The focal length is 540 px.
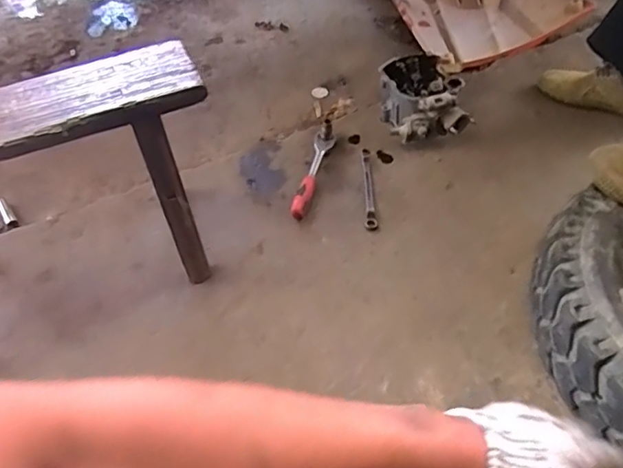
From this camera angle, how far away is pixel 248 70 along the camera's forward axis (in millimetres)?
1354

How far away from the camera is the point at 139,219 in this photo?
38.63 inches

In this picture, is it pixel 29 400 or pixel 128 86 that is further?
pixel 128 86

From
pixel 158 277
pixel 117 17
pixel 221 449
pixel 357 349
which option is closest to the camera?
pixel 221 449

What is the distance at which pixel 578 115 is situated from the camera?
110.0 centimetres

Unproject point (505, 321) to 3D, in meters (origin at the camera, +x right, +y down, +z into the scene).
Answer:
(0.283, 0.127, 0.789)

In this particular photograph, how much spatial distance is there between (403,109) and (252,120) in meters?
0.337

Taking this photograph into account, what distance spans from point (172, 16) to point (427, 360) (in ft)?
4.050

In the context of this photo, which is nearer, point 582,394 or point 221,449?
point 221,449

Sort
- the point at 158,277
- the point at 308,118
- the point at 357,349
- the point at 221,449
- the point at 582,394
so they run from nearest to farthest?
the point at 221,449 → the point at 582,394 → the point at 357,349 → the point at 158,277 → the point at 308,118

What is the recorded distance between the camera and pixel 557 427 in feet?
1.264

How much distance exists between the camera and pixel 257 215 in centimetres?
96.8

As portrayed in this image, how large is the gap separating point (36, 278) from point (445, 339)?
2.179 feet

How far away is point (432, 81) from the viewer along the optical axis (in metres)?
1.059

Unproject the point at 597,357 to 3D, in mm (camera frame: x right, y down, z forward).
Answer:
(324, 140, 611)

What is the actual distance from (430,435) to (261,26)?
1320 mm

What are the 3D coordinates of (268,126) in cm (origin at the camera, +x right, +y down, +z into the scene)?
(-9.3, -23.1, 116.7)

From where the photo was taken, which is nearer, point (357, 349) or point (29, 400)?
point (29, 400)

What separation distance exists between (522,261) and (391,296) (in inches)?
8.52

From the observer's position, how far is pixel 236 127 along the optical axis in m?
1.165

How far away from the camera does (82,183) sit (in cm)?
109.3

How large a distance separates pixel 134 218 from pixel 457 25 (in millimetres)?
956

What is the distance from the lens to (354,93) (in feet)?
4.080
